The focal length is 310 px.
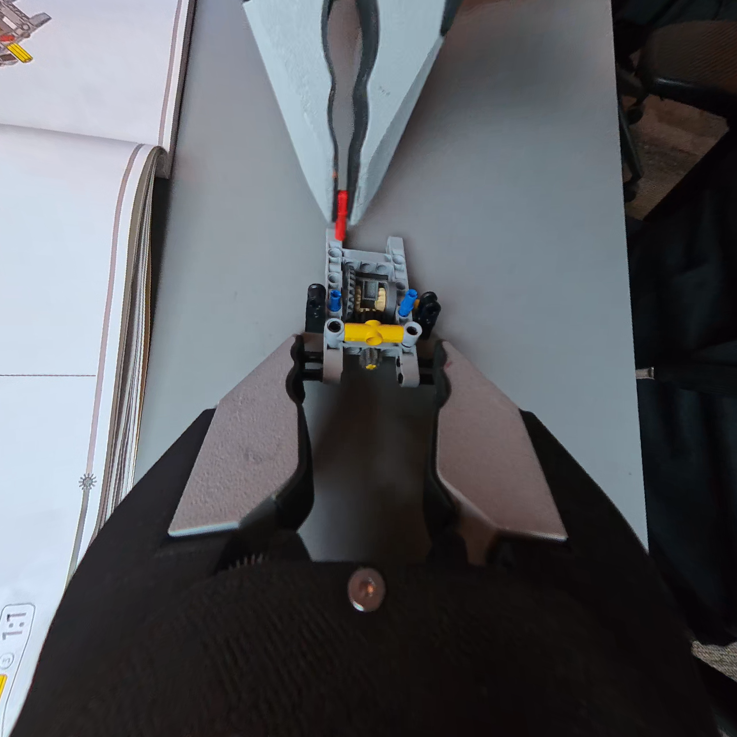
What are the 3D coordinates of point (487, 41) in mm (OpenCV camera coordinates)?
(83, -230, 221)

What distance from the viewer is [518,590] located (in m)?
0.050

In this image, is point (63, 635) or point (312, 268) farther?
point (312, 268)

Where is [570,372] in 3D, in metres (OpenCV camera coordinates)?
(0.110, 0.002, 0.171)

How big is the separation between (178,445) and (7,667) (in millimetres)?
113

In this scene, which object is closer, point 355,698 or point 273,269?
point 355,698

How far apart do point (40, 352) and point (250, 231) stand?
0.103 meters

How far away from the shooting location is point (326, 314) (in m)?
0.136

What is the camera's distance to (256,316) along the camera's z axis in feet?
0.504

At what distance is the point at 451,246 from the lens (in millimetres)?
179

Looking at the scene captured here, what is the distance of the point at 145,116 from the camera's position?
0.543 ft

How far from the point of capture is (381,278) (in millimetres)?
161

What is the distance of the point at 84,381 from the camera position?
5.05 inches

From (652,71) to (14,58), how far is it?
463 millimetres

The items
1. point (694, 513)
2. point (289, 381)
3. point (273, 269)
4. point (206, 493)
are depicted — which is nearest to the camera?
point (206, 493)

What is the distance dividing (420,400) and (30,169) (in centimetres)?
20.5

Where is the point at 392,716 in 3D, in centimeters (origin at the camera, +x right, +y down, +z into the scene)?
(0.3, 4.2, 3.8)

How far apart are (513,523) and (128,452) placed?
0.480ft

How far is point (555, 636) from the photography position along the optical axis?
45 mm

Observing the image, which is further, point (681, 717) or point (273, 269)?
point (273, 269)

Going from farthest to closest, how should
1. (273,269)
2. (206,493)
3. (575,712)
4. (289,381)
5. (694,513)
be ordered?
(694,513), (273,269), (289,381), (206,493), (575,712)

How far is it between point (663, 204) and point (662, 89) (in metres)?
0.168

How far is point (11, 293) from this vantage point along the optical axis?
132mm
